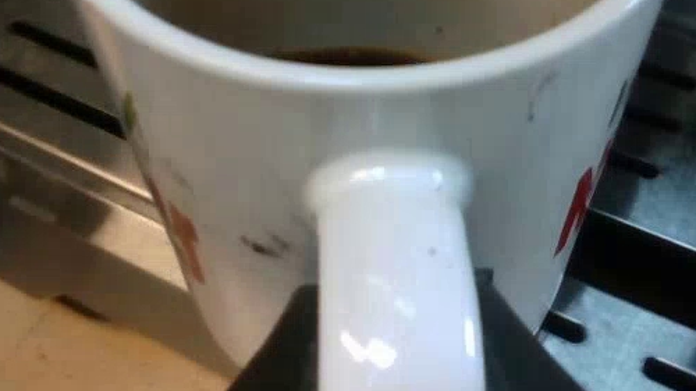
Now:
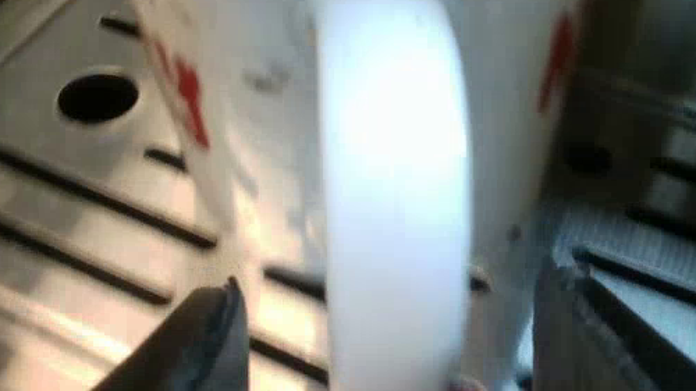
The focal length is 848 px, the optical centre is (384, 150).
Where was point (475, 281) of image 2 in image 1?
hidden
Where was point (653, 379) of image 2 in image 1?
on the gripper
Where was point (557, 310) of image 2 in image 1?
on the gripper
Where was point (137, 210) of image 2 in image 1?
hidden
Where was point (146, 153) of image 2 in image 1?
hidden
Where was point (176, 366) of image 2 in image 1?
on the gripper
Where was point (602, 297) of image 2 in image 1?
on the gripper
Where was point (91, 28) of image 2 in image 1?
out of view
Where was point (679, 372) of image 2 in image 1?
on the gripper
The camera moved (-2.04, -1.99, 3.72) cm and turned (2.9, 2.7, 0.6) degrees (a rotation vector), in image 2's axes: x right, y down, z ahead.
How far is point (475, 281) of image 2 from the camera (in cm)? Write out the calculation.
In image 1: hidden, so can't triangulate
Depth ≈ 18.4 cm
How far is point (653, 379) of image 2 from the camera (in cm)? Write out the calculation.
In image 1: it moves with the camera, so can't triangulate
Depth ≈ 8.9 cm
